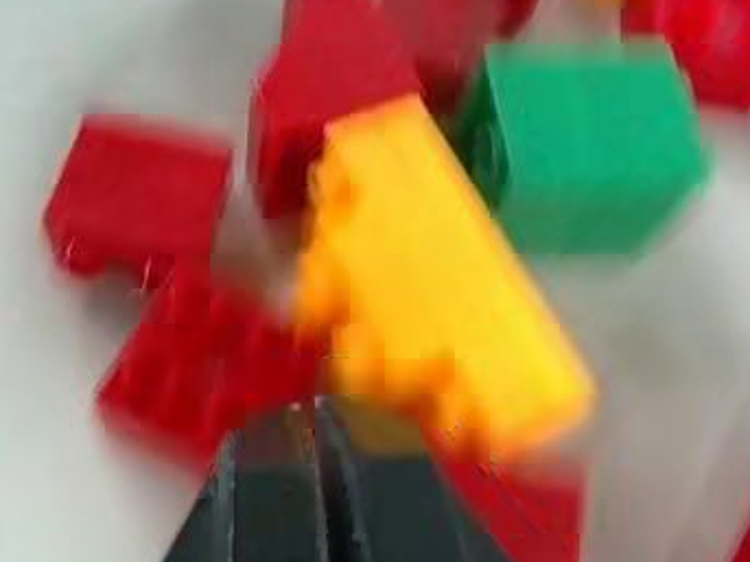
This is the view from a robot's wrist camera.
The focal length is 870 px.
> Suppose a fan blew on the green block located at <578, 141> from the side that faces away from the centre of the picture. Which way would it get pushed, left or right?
left
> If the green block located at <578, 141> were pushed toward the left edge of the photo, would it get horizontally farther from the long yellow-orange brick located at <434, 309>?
no
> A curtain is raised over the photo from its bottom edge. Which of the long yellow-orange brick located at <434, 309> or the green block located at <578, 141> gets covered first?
the long yellow-orange brick
